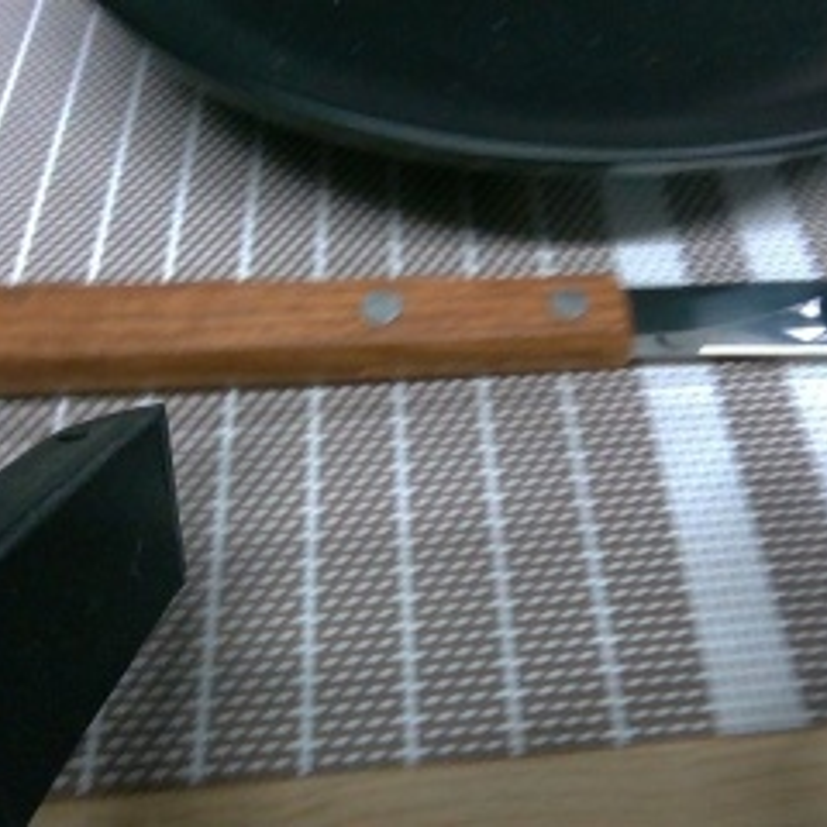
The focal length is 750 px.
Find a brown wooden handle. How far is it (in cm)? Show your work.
Position in the image: (43, 335)
Edges: (286, 285), (288, 385)
Span in pixels = sqrt((288 - 286)**2 + (385 - 285)**2) = 100 px
Actual span ~ 1.5 cm
Depth = focal length * actual span / span in pixels = 750 * 1.5 / 100 = 11.2 cm
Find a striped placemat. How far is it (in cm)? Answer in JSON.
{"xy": [535, 563], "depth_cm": 10.2}
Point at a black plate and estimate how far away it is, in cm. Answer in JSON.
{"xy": [470, 80], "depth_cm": 13.3}
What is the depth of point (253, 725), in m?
0.092
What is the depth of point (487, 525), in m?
0.105
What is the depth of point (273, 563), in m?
0.102
